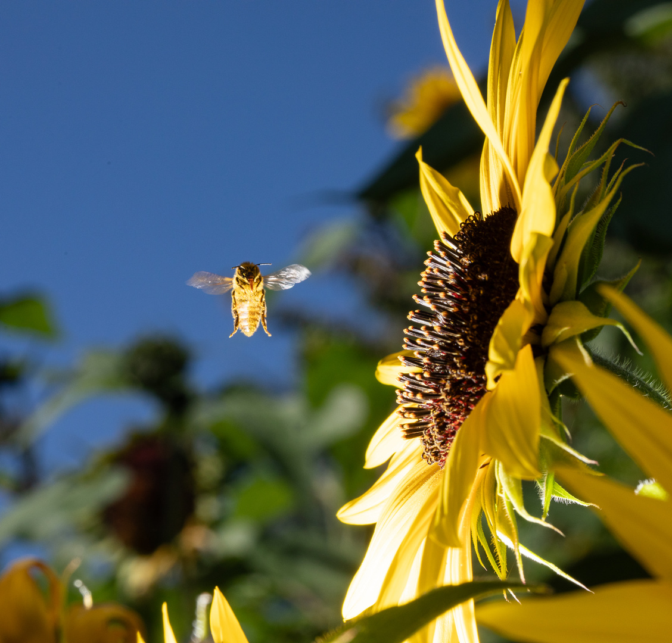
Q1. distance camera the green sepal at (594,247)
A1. 196 mm

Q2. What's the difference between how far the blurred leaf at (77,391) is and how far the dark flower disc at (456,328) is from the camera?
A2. 271 mm

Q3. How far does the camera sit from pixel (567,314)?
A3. 194 mm

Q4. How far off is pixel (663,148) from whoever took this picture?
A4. 268 mm

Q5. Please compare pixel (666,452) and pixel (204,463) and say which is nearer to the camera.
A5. Pixel (666,452)

